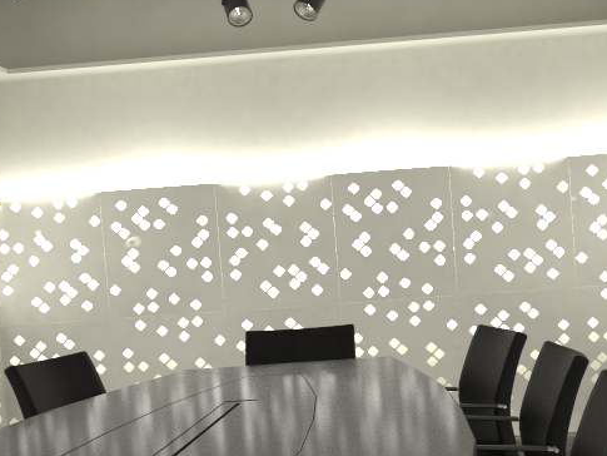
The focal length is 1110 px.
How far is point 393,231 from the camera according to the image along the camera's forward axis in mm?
5599

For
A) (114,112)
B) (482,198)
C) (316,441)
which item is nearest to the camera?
(316,441)

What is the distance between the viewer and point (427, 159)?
18.8 feet

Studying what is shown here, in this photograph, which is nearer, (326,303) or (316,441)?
(316,441)

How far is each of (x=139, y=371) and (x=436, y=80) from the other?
213 centimetres

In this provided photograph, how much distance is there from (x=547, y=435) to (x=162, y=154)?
12.1 ft

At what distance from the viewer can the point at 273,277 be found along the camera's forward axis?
5664mm

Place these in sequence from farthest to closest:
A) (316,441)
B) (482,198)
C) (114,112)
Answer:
(114,112)
(482,198)
(316,441)

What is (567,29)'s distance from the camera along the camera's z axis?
17.9 feet

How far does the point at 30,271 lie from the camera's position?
583 centimetres

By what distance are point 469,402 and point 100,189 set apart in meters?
2.94

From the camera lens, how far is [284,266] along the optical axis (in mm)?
5660

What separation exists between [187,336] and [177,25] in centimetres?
161

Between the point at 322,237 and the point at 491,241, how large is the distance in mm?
852

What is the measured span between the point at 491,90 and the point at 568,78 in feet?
1.30

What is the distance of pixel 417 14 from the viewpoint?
5.73m

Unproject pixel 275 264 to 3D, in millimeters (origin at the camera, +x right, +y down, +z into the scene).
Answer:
(-138, 189, 5667)

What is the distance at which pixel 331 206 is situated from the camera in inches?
222

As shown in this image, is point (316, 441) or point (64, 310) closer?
point (316, 441)

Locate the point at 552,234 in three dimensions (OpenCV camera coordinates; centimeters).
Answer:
(124, 3, 550)

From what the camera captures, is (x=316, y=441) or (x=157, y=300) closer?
(x=316, y=441)

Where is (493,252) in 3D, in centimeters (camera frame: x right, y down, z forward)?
(95, 12, 553)

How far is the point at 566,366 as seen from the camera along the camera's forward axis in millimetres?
2683
